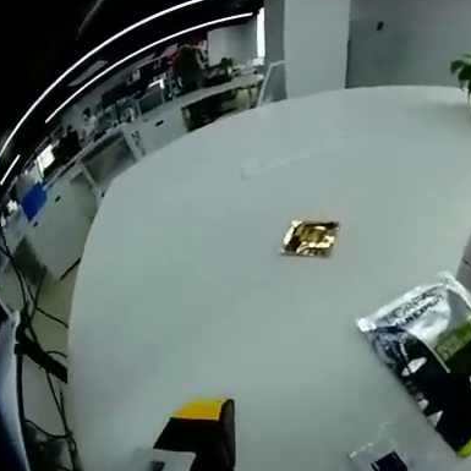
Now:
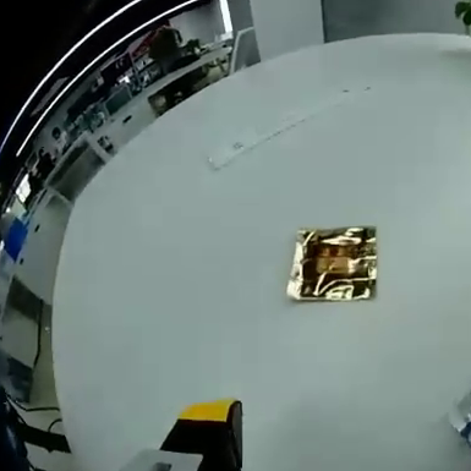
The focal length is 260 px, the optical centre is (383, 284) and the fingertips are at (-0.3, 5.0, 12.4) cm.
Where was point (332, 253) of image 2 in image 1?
[310, 232]
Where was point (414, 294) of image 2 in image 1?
[353, 258]
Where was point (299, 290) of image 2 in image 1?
[285, 249]
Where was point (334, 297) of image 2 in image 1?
[306, 254]
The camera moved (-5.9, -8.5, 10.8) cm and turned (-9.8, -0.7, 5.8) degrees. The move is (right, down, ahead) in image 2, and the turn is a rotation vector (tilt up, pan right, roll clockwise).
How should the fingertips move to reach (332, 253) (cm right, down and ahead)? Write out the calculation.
In image 1: (310, 232)
Lens distortion: small
Without the rotation = (310, 232) rotated by (9.8, 0.7, -5.8) degrees = (303, 192)
Shift in y = 192 - 253 = -61 px
Pixels from centre = 192 - 284 = -92 px
Depth = (focal length × move down - pixels from centre × move ahead) / shift = (260 × (-8.5) - (-92) × 10.8) / (-61) = (-2210 - (-993.6)) / (-61) = -1216.4 / (-61) = 19.9 cm
Right of the camera = (x - centre x) × depth / focal length = (332 - 383) × 19.9 / 260 = -3.9 cm
Down from the camera = (y - centre y) × depth / focal length = (253 - 284) × 19.9 / 260 = -2.4 cm
From the fingertips = (right, down, depth) - fingertips = (-3.9, -2.4, 19.9) - (-0.3, 5.0, 12.4) = (-3.6, -7.4, 7.5) cm
Would the fingertips close on that exact spot? no
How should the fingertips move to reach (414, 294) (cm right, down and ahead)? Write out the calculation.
In image 1: (353, 258)
Lens distortion: small
Without the rotation = (353, 258) rotated by (9.8, 0.7, -5.8) degrees = (350, 215)
Shift in y = 215 - 294 = -79 px
Pixels from centre = 215 - 284 = -69 px
Depth = (focal length × move down - pixels from centre × move ahead) / shift = (260 × (-8.5) - (-69) × 10.8) / (-79) = (-2210 - (-745.2)) / (-79) = -1464.8 / (-79) = 18.5 cm
Right of the camera = (x - centre x) × depth / focal length = (414 - 383) × 18.5 / 260 = 2.2 cm
Down from the camera = (y - centre y) × depth / focal length = (294 - 284) × 18.5 / 260 = 0.7 cm
From the fingertips = (right, down, depth) - fingertips = (2.2, 0.7, 18.5) - (-0.3, 5.0, 12.4) = (2.5, -4.3, 6.1) cm
Would the fingertips close on that exact spot? no
